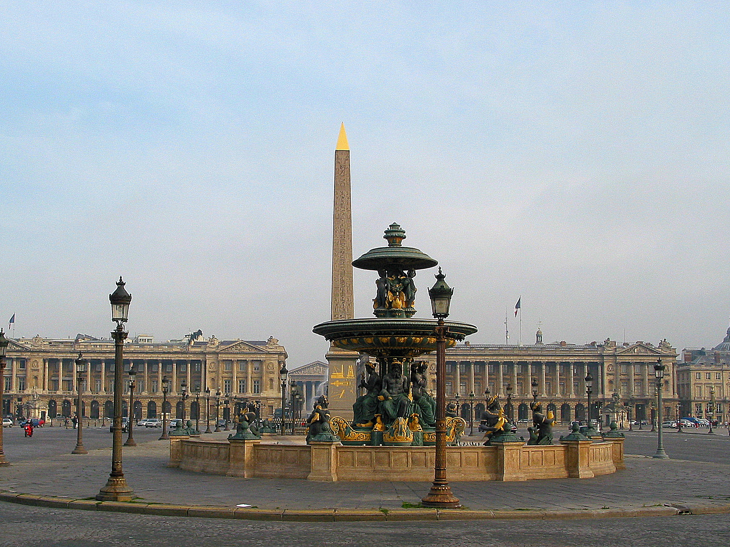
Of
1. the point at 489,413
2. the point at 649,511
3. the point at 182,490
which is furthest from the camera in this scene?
the point at 489,413

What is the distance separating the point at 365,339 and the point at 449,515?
9.49 meters

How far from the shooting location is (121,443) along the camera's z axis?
16.1 m

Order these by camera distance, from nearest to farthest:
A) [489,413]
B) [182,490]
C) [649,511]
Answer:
[649,511] → [182,490] → [489,413]

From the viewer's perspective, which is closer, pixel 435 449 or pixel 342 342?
pixel 435 449

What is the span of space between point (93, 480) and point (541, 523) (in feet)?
37.8

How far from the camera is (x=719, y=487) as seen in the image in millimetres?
19983

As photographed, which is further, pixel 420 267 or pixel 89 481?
pixel 420 267

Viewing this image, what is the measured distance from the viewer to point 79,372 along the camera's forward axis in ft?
128

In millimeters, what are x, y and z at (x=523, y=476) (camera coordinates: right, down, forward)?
(3559, 4577, 20334)

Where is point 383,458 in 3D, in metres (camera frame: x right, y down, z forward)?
(0.41, 4.09, 19.95)

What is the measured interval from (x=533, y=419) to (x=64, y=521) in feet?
43.0

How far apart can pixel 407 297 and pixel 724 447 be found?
33255 millimetres

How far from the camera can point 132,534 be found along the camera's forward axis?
12689mm

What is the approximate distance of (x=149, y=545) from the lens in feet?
38.3

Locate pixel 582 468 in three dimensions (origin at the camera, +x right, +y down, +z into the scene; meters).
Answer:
(5.16, 4.64, 21.42)

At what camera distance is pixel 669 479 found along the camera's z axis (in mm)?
22498

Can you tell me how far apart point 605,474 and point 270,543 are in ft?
44.5

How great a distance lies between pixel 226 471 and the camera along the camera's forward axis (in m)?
21.7

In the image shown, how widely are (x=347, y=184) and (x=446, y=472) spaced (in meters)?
25.1

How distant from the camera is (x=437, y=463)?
612 inches

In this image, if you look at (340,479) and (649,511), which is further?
(340,479)

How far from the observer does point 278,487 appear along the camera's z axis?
728 inches
